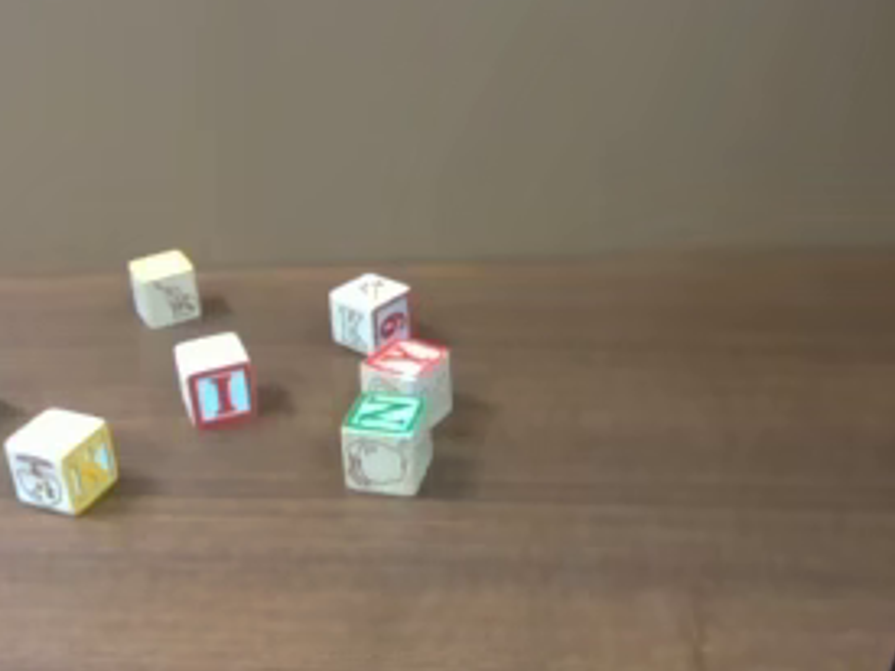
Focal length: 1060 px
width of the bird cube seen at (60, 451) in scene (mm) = 42
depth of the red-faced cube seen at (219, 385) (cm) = 48
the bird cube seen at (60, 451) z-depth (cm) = 42
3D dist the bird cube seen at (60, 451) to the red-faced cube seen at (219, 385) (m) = 0.08
